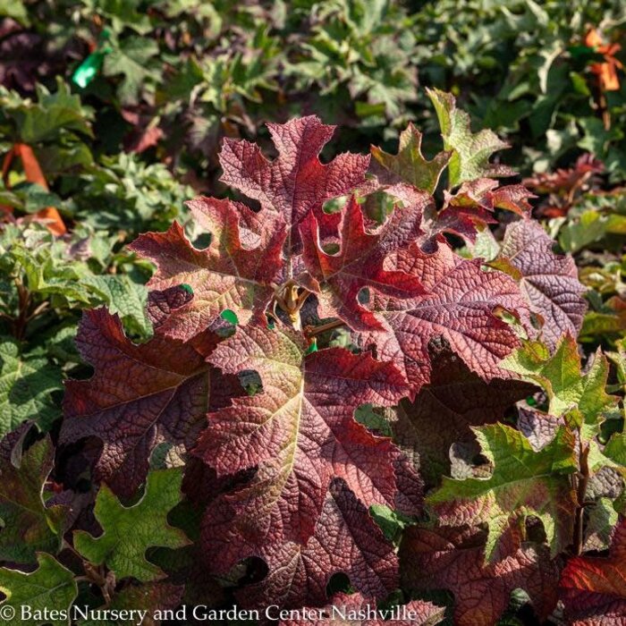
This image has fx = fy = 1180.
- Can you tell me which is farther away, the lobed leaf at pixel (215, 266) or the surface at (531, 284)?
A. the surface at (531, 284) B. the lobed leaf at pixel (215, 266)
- A. the surface at (531, 284)
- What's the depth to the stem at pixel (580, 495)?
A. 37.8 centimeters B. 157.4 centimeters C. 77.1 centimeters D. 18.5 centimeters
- C. 77.1 centimeters
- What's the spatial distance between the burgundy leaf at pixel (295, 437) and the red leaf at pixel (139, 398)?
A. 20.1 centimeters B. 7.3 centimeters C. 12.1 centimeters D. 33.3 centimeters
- C. 12.1 centimeters
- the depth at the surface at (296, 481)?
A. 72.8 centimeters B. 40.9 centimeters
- A. 72.8 centimeters
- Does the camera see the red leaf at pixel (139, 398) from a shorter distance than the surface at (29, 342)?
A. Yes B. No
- A. Yes
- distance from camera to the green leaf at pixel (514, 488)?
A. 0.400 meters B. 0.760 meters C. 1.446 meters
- B. 0.760 meters
